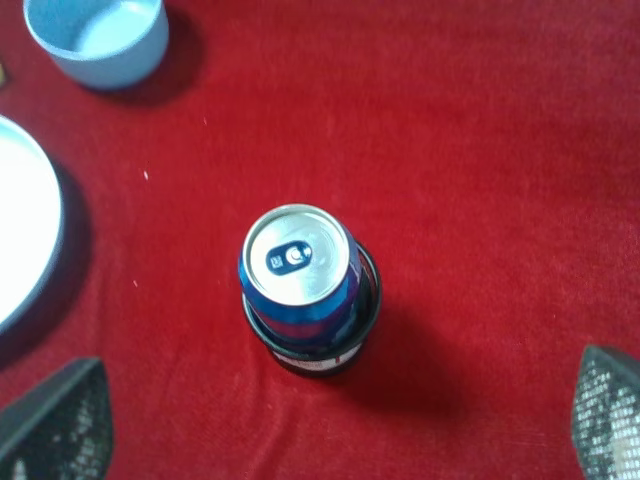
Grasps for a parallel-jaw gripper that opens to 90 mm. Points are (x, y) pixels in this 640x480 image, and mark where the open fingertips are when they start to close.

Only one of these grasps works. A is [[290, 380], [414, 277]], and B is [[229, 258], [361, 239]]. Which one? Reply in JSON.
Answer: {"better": "B", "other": "slips"}

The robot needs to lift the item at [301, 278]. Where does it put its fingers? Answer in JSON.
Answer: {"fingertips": [[221, 299], [373, 252]]}

